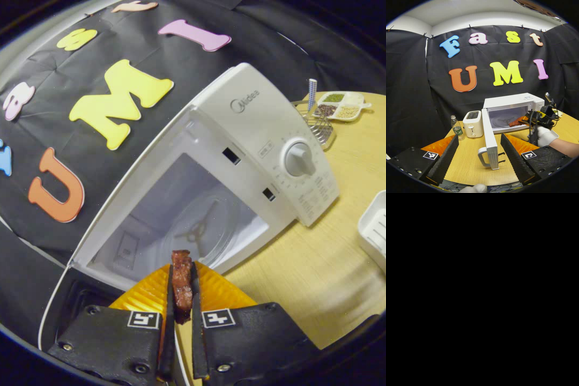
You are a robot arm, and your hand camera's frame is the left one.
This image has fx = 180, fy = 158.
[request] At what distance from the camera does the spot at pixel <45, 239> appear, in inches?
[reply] Estimated at 23.3in.
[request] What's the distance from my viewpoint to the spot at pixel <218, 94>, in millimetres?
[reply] 120mm from the camera.
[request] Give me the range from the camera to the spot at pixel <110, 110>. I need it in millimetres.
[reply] Around 510mm.
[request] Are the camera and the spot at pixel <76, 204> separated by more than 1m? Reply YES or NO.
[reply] NO.
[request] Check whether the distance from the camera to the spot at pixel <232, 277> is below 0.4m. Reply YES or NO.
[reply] YES.
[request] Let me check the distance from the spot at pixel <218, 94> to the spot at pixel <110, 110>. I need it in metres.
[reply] Straight line: 0.566m.
